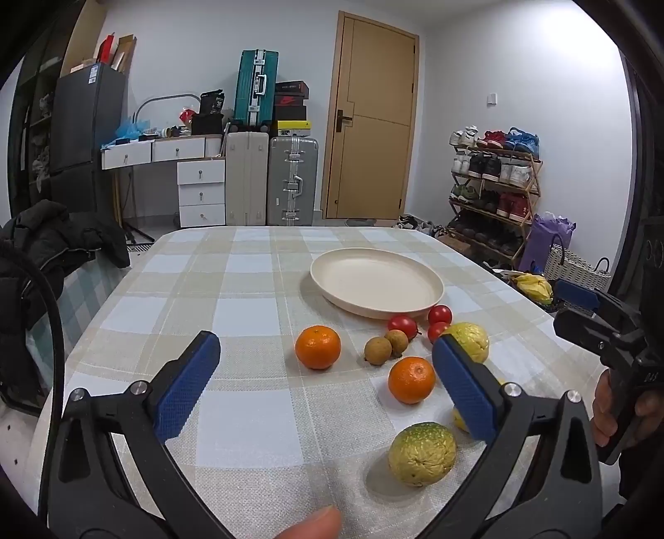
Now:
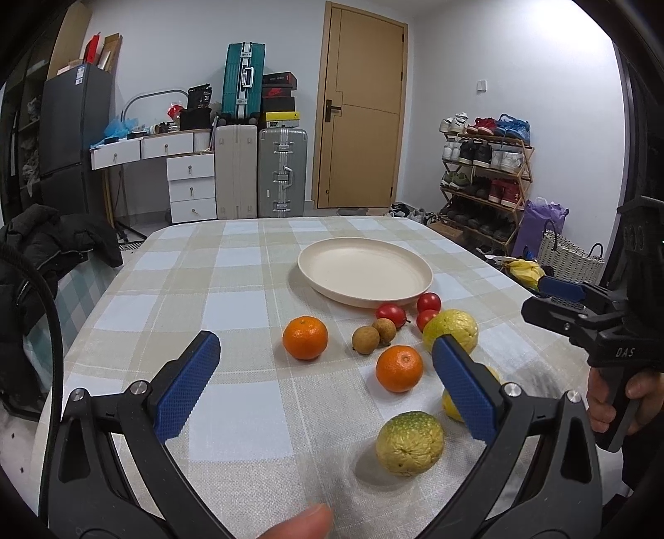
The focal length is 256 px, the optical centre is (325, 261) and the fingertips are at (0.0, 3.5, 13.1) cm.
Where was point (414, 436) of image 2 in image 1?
[428, 446]
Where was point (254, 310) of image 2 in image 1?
[265, 317]
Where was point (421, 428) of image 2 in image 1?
[435, 438]
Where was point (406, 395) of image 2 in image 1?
[418, 406]
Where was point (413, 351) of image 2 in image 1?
[426, 363]
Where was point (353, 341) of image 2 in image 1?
[366, 351]
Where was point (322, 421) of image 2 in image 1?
[334, 431]
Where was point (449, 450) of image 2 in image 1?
[459, 460]
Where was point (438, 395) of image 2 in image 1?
[449, 407]
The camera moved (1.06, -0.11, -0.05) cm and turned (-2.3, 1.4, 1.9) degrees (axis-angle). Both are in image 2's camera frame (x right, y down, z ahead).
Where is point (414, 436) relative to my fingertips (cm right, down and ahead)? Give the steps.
In image 1: (428, 446)
Lens distortion: too large to triangulate
Estimated depth ≈ 13.7 cm
Right of the camera ≈ 6.1 cm
Down from the camera ≈ 12.0 cm
Offset = (right, down, depth) − fingertips = (6.1, 12.0, 13.7) − (0.0, 3.5, 13.1) = (6.1, 8.5, 0.6) cm
Between the fingers? no
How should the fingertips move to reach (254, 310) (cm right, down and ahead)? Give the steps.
In image 1: (265, 317)
Lens distortion: small
Corrected for the turn = (265, 317) rotated by (2.3, -1.4, -1.9) degrees = (261, 309)
Parallax in x = 261 − 254 = 7 px, too small to triangulate
Estimated depth ≈ 34.0 cm
Right of the camera ≈ -9.9 cm
Down from the camera ≈ 6.8 cm
Offset = (right, down, depth) − fingertips = (-9.9, 6.8, 34.0) − (0.0, 3.5, 13.1) = (-9.9, 3.3, 20.9) cm
Between the fingers? no
